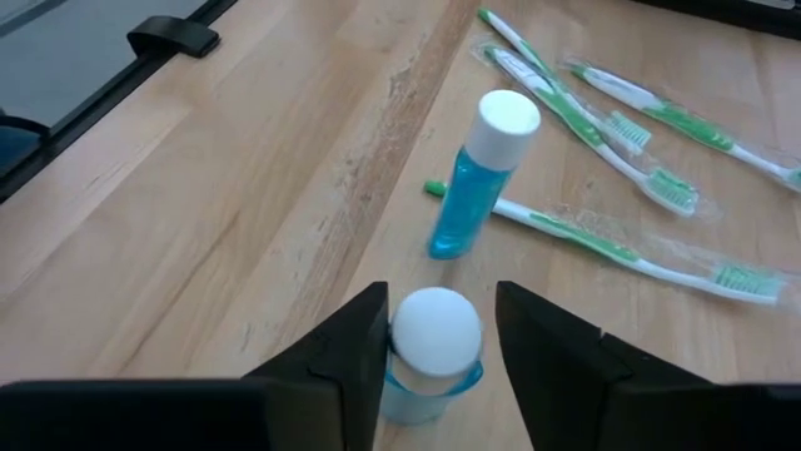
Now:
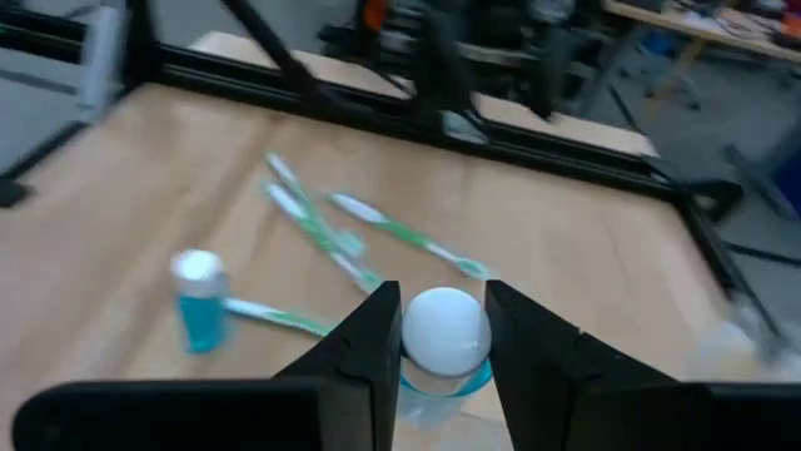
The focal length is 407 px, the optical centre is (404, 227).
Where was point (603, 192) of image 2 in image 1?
out of view
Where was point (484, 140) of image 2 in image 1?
[791, 4]
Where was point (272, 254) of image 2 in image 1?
hidden
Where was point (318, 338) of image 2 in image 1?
[600, 260]
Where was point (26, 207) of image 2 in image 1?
[216, 58]
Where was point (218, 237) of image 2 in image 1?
[437, 110]
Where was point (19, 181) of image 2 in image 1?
[210, 26]
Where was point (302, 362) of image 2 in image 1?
on the gripper
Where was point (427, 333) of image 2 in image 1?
moved
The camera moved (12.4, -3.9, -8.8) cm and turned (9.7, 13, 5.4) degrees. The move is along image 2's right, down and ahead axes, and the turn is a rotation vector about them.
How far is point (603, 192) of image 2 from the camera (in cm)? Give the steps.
In image 1: out of view, so can't triangulate
Estimated depth ≈ 54.1 cm
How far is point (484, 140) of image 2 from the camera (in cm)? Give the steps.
In image 1: (791, 4)
Lens distortion: small
Corrected for the turn = (791, 4) rotated by (-9.7, -13, -5.4) degrees = (612, 89)
Parallax in x = 612 - 484 = 128 px
Pixels from centre = 612 - 404 = 208 px
Depth = (focal length × move right - pixels from centre × move ahead) / parallax = (407 × 12.4 - 208 × (-8.8)) / 128 = (5046.8 - (-1830.4)) / 128 = 6877.2 / 128 = 53.7 cm
